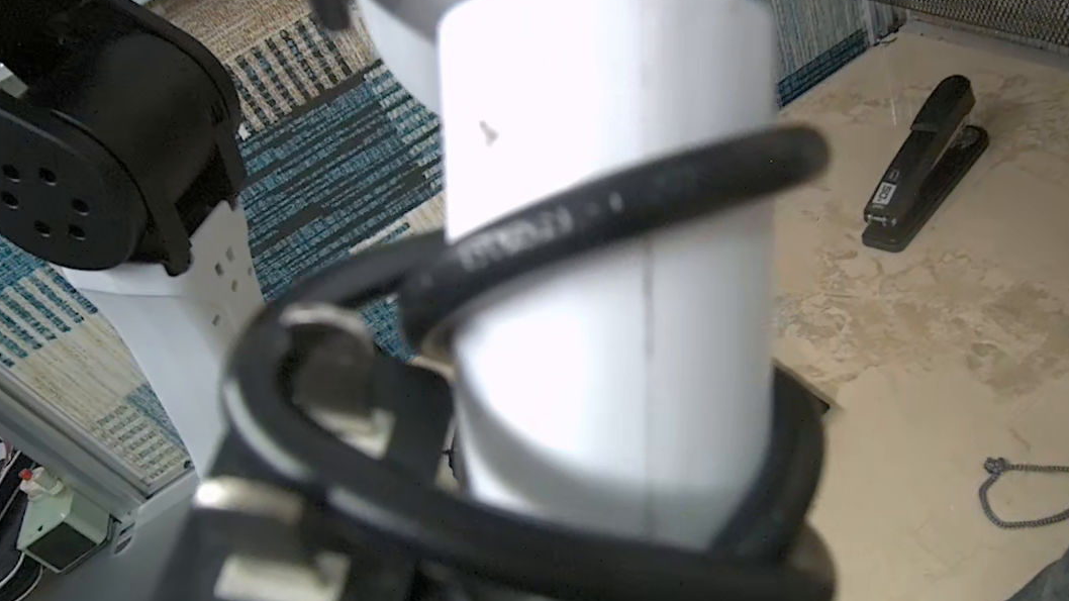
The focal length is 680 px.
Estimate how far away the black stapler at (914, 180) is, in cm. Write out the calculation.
Real size ≈ 15.1 cm
Opposite edges: (868, 245), (973, 99)
Size in the image = √((973 - 868)² + (245 - 99)²) = 180 px
Distance from the camera = focal length × real size / size in the image = 680 × 15.1 / 180 = 57.0 cm
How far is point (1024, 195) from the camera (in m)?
0.557
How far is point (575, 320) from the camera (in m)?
0.062
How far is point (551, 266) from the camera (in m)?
0.061
